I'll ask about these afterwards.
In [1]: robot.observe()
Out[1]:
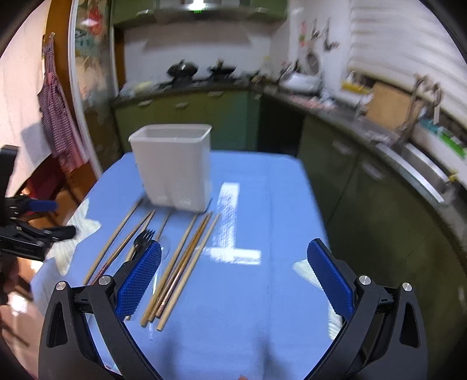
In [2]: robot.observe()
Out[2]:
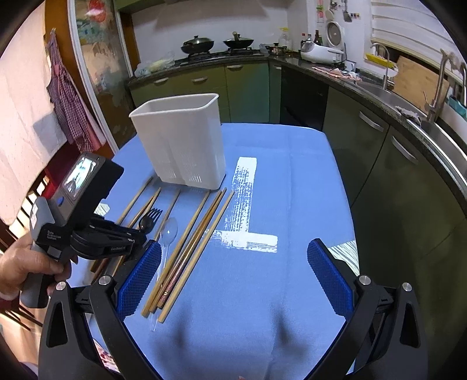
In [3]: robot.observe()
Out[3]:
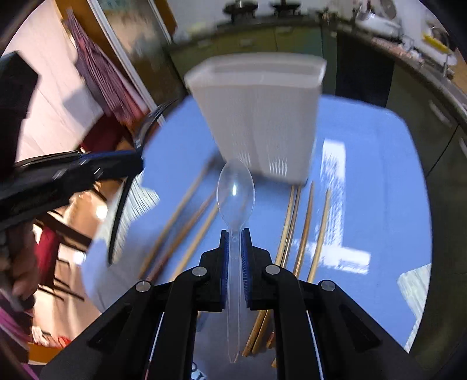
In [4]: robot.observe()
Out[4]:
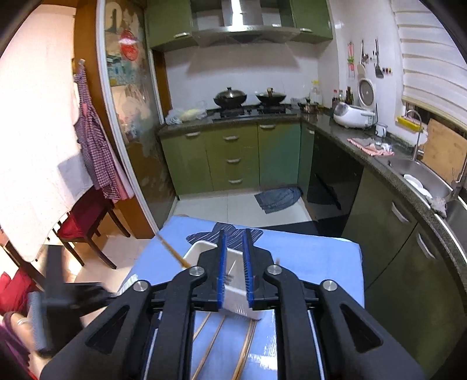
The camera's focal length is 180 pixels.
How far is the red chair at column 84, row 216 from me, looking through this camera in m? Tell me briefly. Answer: The camera is 0.987 metres from the red chair at column 84, row 216.
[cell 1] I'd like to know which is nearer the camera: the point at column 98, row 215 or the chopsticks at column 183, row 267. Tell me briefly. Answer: It's the chopsticks at column 183, row 267.
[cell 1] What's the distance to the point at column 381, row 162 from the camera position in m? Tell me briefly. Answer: 0.456 metres, roughly.
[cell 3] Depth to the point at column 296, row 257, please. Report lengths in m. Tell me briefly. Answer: Looks like 0.199 metres.
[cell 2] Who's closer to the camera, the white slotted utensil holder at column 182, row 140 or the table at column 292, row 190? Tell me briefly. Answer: The white slotted utensil holder is the nearer one.
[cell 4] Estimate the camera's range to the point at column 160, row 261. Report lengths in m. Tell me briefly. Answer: 0.455 metres.
